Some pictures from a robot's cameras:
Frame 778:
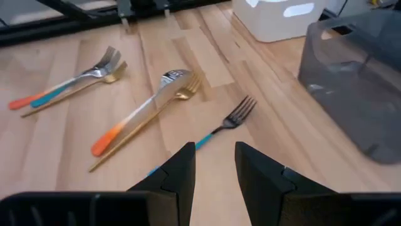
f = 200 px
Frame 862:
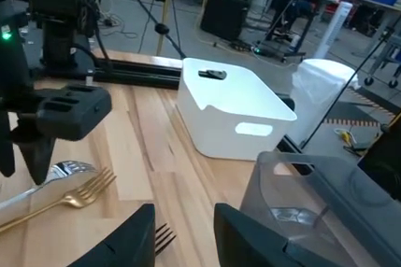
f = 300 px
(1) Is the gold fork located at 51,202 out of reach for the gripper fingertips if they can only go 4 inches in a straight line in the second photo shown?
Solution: Yep
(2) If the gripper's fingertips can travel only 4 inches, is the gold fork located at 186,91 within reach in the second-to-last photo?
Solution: Nope
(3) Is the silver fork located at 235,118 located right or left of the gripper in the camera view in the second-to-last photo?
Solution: Right
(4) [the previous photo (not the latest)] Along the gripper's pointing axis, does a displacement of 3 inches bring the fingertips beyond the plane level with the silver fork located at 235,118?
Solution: Nope
